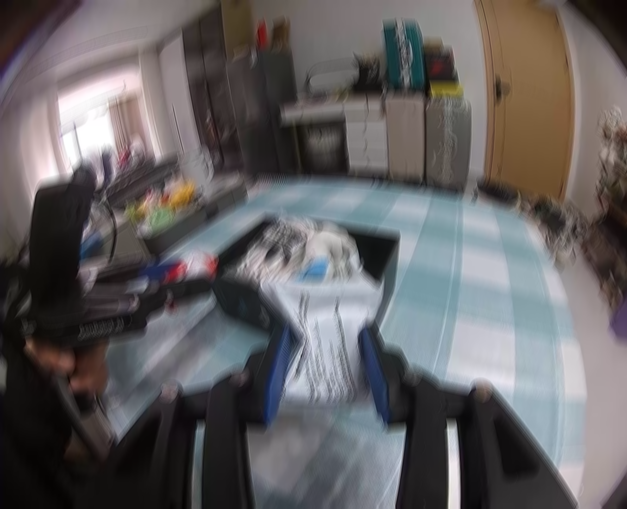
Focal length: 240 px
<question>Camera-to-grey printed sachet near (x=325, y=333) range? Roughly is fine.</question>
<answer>118 mm</answer>
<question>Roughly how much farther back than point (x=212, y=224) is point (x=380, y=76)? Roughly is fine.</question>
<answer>899 mm</answer>
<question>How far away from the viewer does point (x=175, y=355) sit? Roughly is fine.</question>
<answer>224 mm</answer>
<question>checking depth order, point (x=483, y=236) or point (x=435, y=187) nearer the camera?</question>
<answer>point (x=483, y=236)</answer>
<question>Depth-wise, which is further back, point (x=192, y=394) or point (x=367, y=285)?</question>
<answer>point (x=367, y=285)</answer>
